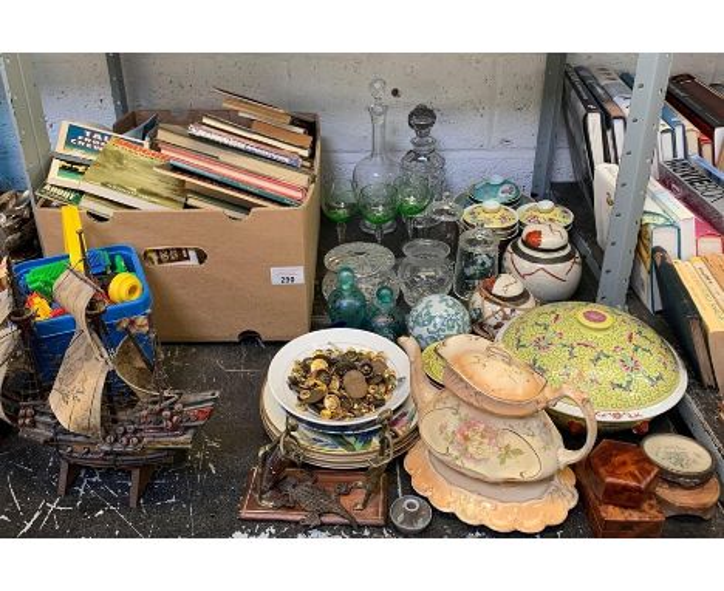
The floral teapot at (x=492, y=413) appears at a camera distance of 5.4ft.
The glass decanter at (x=378, y=155) appears at a camera distance of 7.6ft.
The stacked plate at (x=334, y=430) appears at a camera distance of 5.7ft.
